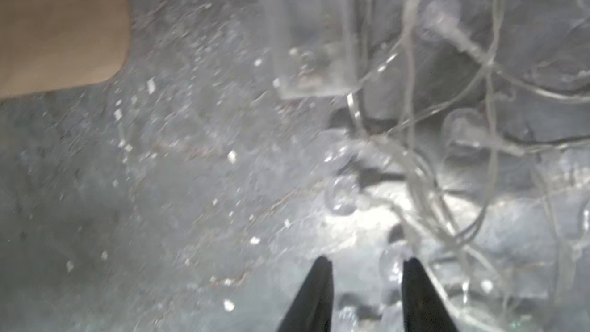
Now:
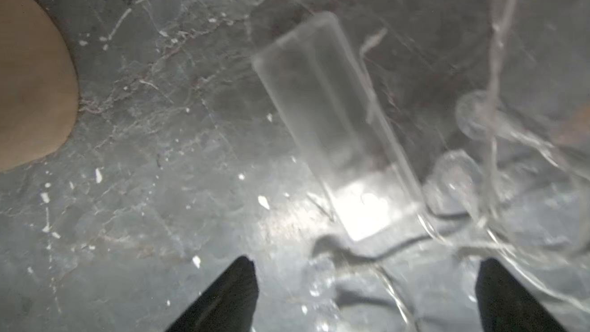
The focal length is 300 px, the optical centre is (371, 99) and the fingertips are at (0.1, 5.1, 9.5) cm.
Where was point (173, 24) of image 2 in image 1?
out of view
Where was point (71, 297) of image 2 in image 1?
[145, 205]
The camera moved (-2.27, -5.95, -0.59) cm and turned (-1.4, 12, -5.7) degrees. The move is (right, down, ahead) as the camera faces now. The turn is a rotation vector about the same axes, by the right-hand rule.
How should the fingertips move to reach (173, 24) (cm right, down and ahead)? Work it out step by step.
Same point in image 1: out of view, so can't triangulate
Depth by eye ~ 12.4 cm
Right of the camera ~ -8.1 cm
Down from the camera ~ -2.9 cm
From the fingertips = (right, down, depth) - fingertips = (-8.1, -2.9, 12.4) - (0.1, 5.1, 9.5) = (-8.2, -8.0, 2.9) cm
Between the fingers? no
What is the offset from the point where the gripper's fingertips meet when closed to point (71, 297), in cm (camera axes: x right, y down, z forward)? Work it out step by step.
Same point in image 1: (145, 205)
Lens distortion: small
With the camera's turn undone = (145, 205) rotated by (1.4, -12, 5.7) degrees = (17, 188)
Parallax in y = 188 - 297 = -109 px
Pixels from centre = 188 - 99 = 89 px
Depth = (focal length * move down - pixels from centre * move ahead) / parallax = (300 * (-5.95) - 89 * (-0.59)) / (-109) = (-1785 - (-52.51)) / (-109) = -1732.49 / (-109) = 15.9 cm
Right of the camera ~ -15.9 cm
Down from the camera ~ 9.8 cm
From the fingertips = (right, down, depth) - fingertips = (-15.9, 9.8, 15.9) - (0.1, 5.1, 9.5) = (-16.0, 4.7, 6.4) cm
Between the fingers? no
